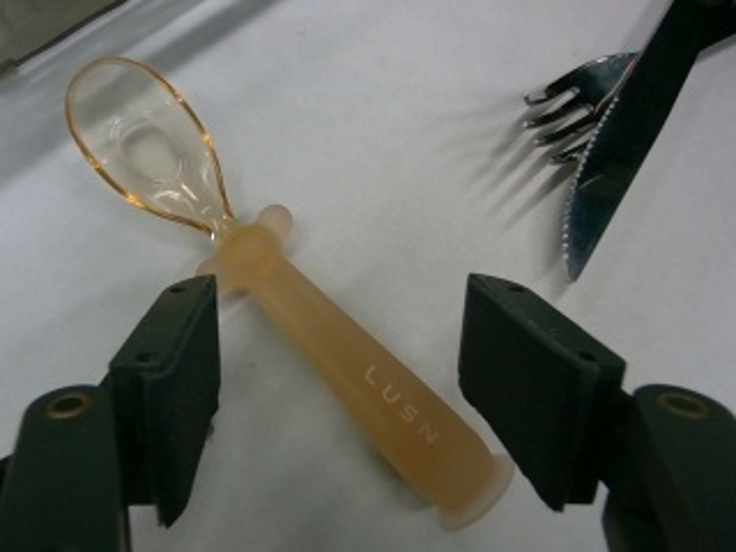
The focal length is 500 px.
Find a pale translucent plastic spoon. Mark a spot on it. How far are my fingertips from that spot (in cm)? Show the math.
Where the fingertips would meet: pixel (346, 305), depth ≈ 11.2 cm
Pale translucent plastic spoon: pixel (141, 134), depth ≈ 12.9 cm
Forward = object depth - fingertip depth = 12.9 - 11.2 = 1.7 cm
Right of the fingertips ≈ -5.2 cm
Down from the fingertips ≈ -4.3 cm
Straight-line distance = √(forward² + right² + down²) = √(1.7² + (-5.2)² + (-4.3)²) = 7.0 cm
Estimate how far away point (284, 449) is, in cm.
11.3
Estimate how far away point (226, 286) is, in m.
0.116
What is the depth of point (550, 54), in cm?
14.8
